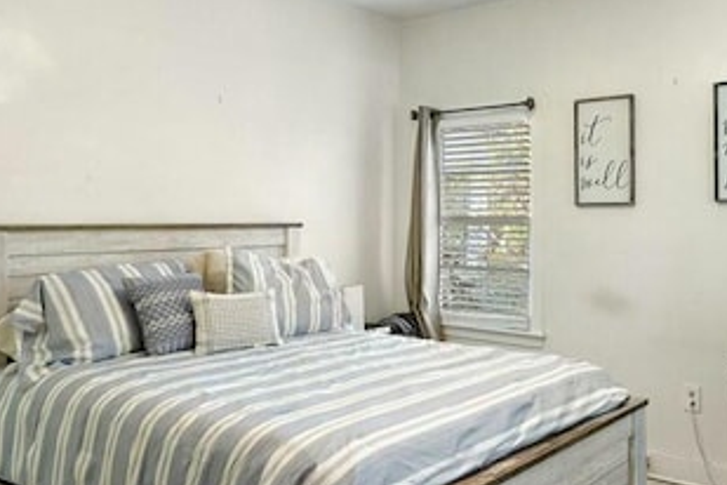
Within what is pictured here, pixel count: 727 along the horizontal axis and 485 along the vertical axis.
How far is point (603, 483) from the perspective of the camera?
2475 millimetres

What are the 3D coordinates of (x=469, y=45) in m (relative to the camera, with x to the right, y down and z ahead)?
(0.68, -1.24, 4.49)

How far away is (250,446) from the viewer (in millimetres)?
1951

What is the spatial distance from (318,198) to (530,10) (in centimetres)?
169

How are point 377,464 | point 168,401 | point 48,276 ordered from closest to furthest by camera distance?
point 377,464
point 168,401
point 48,276

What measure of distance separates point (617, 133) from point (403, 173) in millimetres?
1568

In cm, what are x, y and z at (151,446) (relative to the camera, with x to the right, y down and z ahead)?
(-59, 58, 221)

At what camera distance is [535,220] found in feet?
13.7

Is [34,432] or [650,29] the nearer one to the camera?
[34,432]

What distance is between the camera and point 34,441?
2721 mm

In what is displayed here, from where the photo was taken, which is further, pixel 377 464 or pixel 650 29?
pixel 650 29

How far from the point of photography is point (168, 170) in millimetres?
3781

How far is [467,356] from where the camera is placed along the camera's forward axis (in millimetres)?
2888

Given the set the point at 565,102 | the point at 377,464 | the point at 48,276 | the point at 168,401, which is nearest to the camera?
the point at 377,464

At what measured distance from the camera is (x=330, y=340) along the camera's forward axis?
3389mm

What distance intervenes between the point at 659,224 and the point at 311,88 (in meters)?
2.18

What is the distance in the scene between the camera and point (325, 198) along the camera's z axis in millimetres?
4502

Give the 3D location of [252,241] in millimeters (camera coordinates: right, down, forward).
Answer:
(-566, -10, 4031)

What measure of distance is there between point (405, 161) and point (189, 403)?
291 cm

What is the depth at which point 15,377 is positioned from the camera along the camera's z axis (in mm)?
2954

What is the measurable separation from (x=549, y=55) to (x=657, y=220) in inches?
46.1

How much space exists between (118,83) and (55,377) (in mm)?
1475

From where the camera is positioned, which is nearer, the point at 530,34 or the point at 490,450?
the point at 490,450
